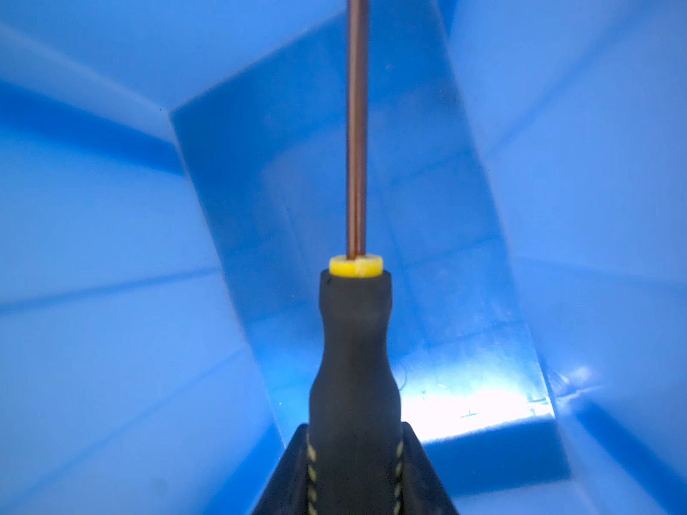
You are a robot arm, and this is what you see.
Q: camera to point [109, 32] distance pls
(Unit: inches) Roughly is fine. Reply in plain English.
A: I'd say 4 inches.
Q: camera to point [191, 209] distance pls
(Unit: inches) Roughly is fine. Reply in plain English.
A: I'd say 5 inches.
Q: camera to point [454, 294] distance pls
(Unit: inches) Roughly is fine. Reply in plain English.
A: I'd say 5 inches.
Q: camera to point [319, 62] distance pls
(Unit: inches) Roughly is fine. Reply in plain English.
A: I'd say 5 inches.
